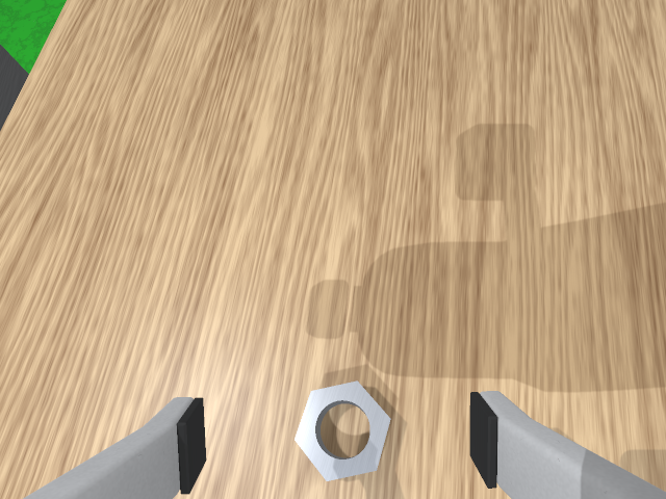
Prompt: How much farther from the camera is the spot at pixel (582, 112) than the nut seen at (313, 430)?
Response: ~7.7 cm.

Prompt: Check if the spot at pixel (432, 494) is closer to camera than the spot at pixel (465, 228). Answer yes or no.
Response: Yes.

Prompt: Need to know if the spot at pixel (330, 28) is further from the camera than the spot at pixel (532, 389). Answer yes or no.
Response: Yes.

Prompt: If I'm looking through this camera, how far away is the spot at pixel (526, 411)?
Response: ~21.9 cm.

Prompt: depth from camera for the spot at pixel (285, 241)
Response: ~26.5 cm.

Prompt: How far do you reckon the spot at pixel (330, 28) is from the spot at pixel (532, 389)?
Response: ~27.1 cm.

